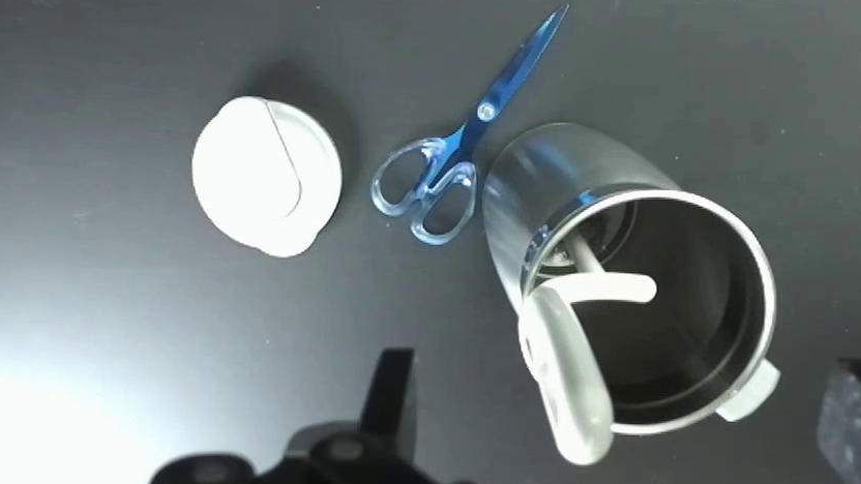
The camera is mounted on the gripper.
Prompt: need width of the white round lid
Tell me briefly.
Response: That'd be about 8.9 cm.

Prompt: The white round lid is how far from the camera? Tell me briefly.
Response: Roughly 45.1 cm.

